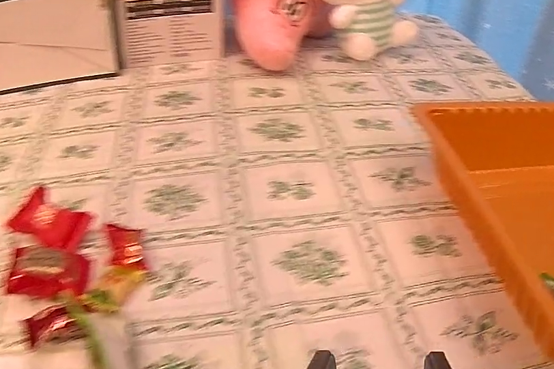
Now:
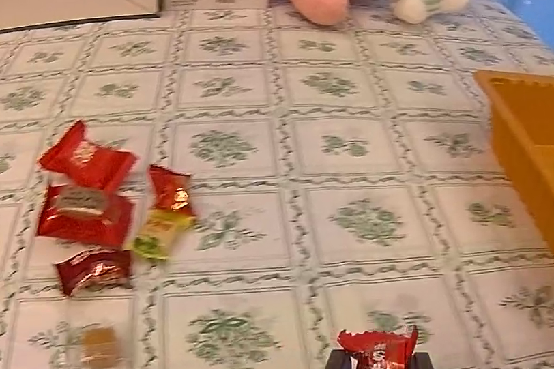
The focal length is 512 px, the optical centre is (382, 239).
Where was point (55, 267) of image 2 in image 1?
[23, 322]
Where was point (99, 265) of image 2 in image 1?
[61, 319]
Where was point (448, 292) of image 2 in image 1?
[389, 326]
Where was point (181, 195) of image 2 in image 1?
[135, 249]
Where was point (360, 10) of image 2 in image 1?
[313, 52]
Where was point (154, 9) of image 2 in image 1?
[113, 69]
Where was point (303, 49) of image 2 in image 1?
[254, 97]
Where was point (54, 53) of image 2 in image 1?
[21, 118]
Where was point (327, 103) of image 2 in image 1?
[274, 149]
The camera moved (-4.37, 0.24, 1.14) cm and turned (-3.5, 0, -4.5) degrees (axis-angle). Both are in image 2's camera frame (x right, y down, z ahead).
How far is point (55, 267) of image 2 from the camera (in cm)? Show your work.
In image 1: (23, 322)
Lens distortion: too large to triangulate
Estimated depth ~ 27.7 cm
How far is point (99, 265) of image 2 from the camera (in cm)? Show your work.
In image 1: (61, 319)
Lens distortion: too large to triangulate
Estimated depth ~ 28.0 cm
